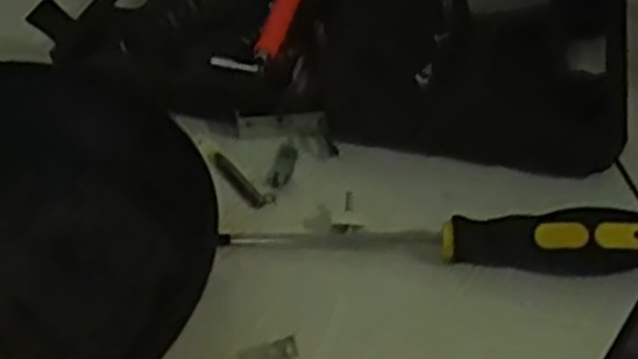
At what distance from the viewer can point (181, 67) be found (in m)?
0.55

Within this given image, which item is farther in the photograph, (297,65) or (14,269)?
(297,65)

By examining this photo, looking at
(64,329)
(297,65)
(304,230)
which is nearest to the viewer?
(64,329)

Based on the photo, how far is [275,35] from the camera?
0.55 metres

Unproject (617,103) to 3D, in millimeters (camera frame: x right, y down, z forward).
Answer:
(170, -44, 516)

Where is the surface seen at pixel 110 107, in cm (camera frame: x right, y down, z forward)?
(-11.5, -4.0, 48.7)

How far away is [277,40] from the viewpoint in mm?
545

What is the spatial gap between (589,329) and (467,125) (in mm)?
137

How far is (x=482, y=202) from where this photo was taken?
18.96 inches

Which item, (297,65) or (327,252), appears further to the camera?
(297,65)

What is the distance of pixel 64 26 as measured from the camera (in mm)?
548

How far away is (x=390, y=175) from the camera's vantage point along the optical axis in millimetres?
497

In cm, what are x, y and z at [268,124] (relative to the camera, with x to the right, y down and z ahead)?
(-2.9, -3.2, 51.7)

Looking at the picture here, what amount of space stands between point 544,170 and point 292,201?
14.1 centimetres

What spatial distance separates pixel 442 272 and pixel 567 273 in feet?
0.20

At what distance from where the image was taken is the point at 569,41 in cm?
56.9

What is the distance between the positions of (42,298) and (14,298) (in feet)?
0.05

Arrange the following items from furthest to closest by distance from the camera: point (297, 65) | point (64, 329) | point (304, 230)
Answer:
point (297, 65) > point (304, 230) > point (64, 329)

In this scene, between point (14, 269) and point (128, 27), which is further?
point (128, 27)

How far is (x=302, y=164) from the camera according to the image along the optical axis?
505 millimetres

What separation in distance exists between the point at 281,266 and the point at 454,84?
0.17 meters

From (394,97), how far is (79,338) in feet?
0.79

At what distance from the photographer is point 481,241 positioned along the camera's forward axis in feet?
1.45
